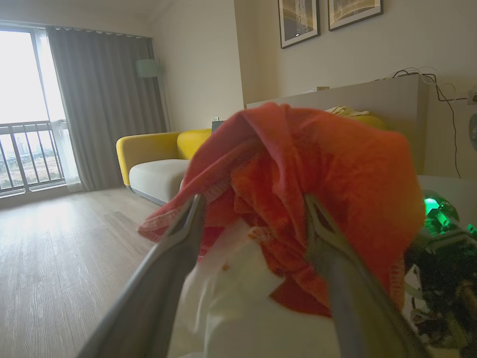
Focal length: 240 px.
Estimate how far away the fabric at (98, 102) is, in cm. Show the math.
Actual span ≈ 115.1 cm
Endpoints: (65, 110), (158, 90)
Span in the image = √((158 − 65)² + (110 − 90)²) = 95 px
Distance from the camera = focal length × actual span / span in the image = 240 × 115.1 / 95 = 290.8 cm
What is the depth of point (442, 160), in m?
1.47
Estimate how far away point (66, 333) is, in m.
0.83
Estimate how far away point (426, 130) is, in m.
1.44
